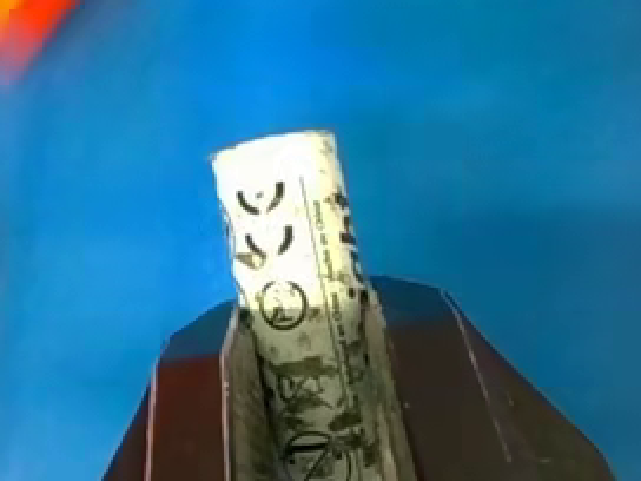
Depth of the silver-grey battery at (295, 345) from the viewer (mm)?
101 mm
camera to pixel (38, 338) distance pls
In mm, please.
129 mm
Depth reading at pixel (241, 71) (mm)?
140 mm
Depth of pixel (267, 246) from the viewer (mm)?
100 mm
